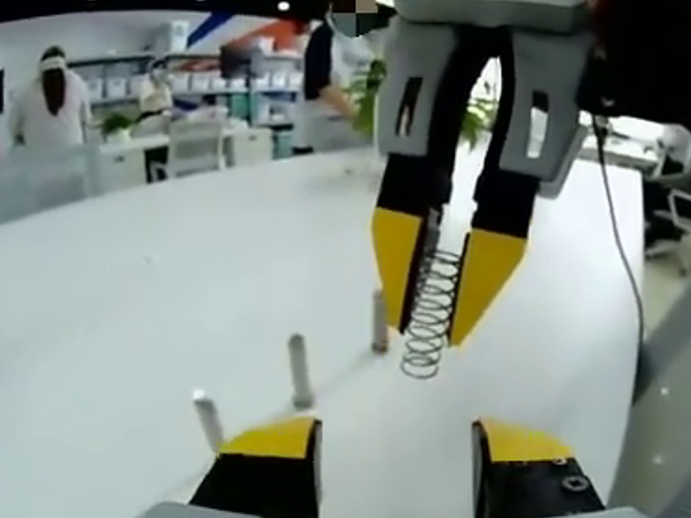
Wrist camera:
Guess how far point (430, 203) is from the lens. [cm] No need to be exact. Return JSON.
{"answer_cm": 14}
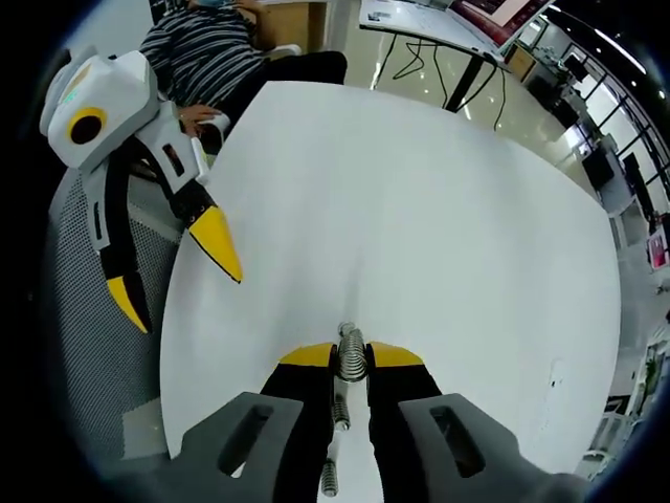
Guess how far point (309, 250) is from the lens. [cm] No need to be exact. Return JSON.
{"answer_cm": 23}
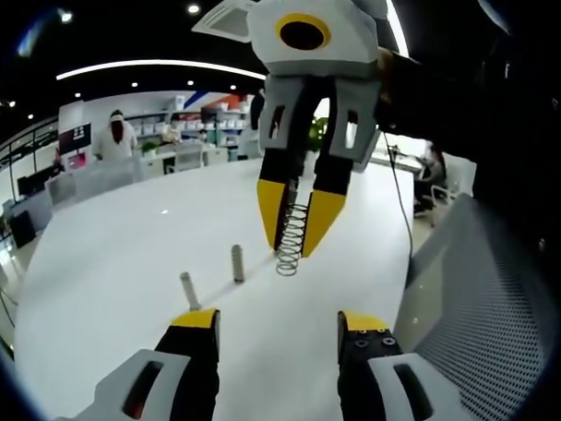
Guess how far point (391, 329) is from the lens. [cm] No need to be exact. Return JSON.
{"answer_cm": 18}
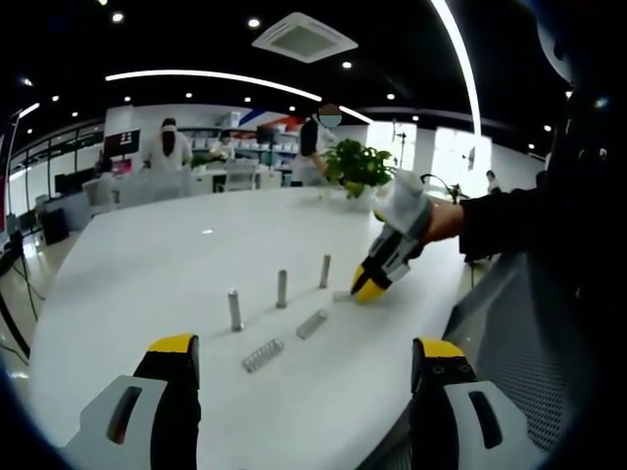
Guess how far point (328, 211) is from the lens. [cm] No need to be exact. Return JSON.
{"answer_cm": 90}
